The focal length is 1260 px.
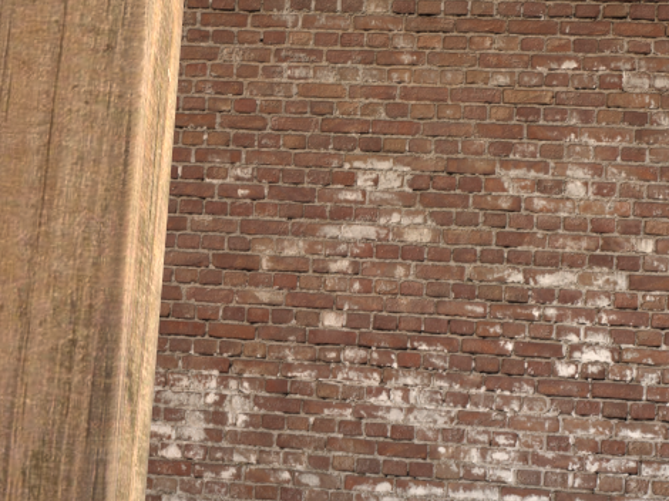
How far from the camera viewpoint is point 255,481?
15.2ft

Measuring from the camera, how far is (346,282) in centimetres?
472

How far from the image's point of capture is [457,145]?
4756mm

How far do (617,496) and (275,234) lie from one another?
1.57 meters

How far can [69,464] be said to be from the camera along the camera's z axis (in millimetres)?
2062

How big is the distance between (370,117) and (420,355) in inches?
36.0

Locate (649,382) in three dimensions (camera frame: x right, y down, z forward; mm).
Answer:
(1132, 478, 4593)

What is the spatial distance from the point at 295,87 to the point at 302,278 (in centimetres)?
73

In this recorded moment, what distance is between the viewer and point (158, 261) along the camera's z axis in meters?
2.34

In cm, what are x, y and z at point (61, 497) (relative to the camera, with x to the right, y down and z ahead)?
(-45, 41, 206)

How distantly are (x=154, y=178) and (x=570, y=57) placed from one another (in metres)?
2.83

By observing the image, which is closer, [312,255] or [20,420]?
[20,420]

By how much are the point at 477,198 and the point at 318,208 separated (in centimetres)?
59

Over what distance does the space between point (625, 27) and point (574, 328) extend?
3.67 ft

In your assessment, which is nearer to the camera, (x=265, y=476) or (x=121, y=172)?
(x=121, y=172)

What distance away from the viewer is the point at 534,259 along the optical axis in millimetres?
4677

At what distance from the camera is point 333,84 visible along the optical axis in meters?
4.82

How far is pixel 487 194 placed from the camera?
472 centimetres

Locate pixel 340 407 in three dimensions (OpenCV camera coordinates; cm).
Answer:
(3, 59, 465)

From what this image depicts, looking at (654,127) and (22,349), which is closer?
(22,349)

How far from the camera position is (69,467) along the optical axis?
6.76ft
